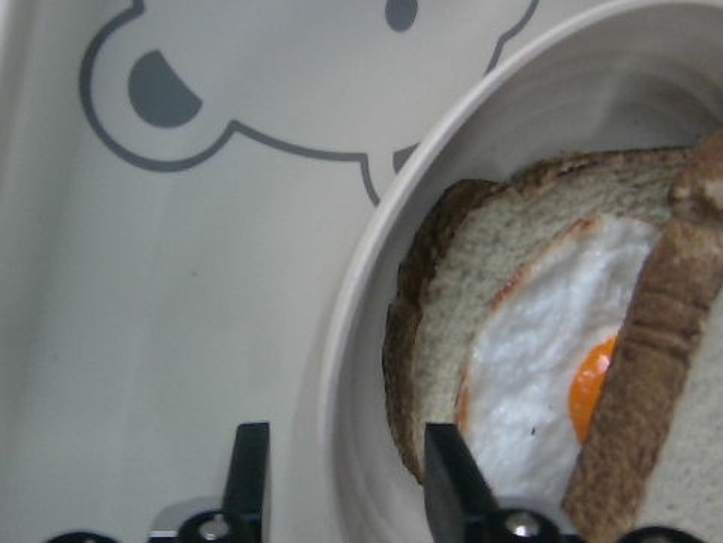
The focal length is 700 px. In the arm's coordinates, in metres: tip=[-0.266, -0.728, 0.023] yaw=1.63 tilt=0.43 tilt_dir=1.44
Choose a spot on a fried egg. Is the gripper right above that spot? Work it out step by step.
Fried egg: pixel (540, 354)
Spot straight below the gripper: (304, 424)
Gap right in the picture ≈ 0.052 m
Gap up in the picture ≈ 0.020 m
Picture right, in the arm's axes = (cos(yaw), sin(yaw)) = (cos(1.63), sin(1.63)) = (-0.059, 0.998)
Picture up, in the arm's axes = (-sin(yaw), cos(yaw)) = (-0.998, -0.059)
Move = gap right × picture right + gap up × picture up = 0.052 × (-0.059, 0.998) + 0.020 × (-0.998, -0.059) = (-0.023, 0.051) m
New position = tip + move = (-0.266, -0.728) + (-0.023, 0.051) = (-0.289, -0.677) m
Distance to move = √((-0.023)² + 0.051²) = 0.056 m
Lined up (within 0.02 m)? 0.056 ≥ 0.02, so no
